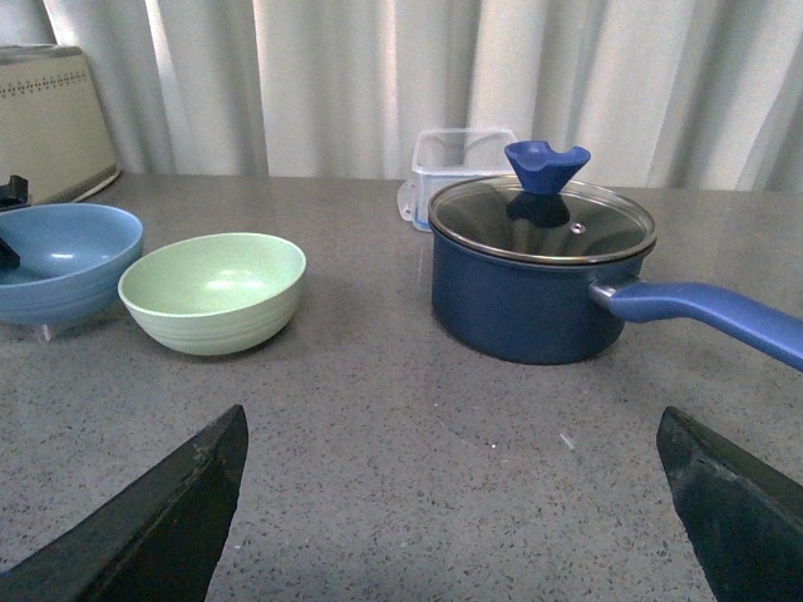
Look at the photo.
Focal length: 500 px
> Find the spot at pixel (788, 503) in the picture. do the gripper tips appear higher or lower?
higher
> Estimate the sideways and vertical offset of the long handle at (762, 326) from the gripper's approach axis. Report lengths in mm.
right 170, then down 62
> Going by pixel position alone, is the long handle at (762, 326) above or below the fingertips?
above
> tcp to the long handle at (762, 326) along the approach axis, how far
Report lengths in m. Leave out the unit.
0.132
